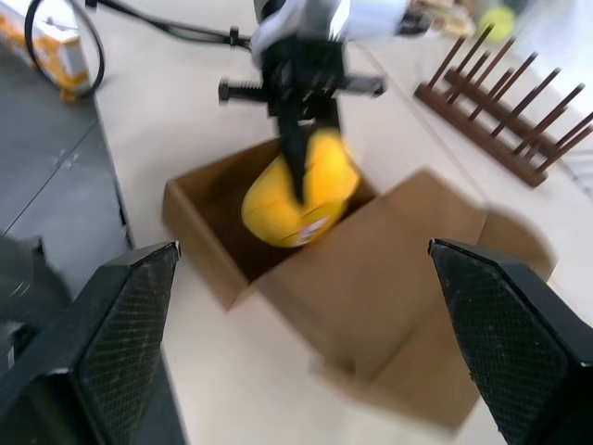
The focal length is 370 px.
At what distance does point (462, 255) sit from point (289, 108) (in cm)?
16.6

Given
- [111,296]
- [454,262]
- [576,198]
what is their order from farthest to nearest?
[576,198], [454,262], [111,296]

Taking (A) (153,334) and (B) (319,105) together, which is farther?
(B) (319,105)

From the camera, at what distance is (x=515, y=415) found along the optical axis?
0.066m

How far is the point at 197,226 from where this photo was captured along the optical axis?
0.797ft

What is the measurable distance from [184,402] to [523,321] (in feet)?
0.727

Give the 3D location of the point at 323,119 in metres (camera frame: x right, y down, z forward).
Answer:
(0.024, -0.070, 0.250)

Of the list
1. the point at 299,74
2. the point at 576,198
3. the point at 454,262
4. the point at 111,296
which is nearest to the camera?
the point at 111,296

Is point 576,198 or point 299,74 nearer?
point 299,74

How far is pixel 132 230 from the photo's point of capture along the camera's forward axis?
28.5 cm

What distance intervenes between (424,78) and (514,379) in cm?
59.8

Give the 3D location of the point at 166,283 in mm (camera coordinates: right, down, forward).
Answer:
(-32, 17, 95)

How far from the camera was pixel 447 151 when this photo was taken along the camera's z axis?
477 millimetres

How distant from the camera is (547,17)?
68.8cm

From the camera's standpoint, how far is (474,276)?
0.080 metres

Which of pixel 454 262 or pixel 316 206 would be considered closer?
pixel 454 262

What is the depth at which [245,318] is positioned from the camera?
0.266m

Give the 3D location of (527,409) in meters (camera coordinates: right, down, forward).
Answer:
(0.043, 0.034, 0.064)

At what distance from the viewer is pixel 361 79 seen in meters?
0.244

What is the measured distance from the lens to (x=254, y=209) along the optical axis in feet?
0.790

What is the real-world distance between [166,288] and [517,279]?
0.266 feet

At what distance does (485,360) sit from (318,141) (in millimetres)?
180

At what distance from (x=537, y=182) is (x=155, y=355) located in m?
0.556
